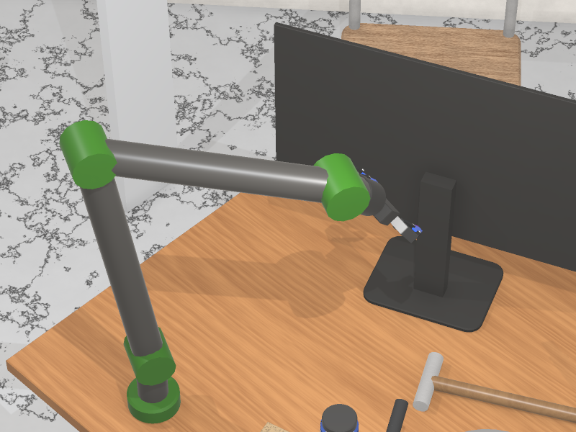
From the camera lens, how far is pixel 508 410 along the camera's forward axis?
118.39 inches

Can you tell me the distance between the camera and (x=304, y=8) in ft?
17.033

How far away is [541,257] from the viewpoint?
304.0cm

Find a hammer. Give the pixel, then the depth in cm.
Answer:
[482, 394], 300.3 cm

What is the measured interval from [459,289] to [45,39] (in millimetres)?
2261

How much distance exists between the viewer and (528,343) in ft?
10.195

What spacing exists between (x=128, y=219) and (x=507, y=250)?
1745mm

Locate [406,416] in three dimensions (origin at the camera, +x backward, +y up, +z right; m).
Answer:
(-3.000, -0.336, 0.198)

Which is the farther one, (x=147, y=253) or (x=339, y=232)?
(x=147, y=253)

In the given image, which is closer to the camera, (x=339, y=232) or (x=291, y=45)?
(x=291, y=45)

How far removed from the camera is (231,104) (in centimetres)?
491.9

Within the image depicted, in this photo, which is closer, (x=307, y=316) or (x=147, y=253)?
(x=307, y=316)

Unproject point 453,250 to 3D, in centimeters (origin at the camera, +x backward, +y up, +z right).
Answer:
(-324.6, -6.3, 29.9)

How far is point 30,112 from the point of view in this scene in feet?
16.077

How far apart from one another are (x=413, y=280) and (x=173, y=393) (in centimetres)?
49.7

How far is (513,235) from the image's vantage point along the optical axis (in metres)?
3.031

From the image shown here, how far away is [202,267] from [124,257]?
53.8 cm

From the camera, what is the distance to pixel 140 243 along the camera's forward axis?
14.958 feet
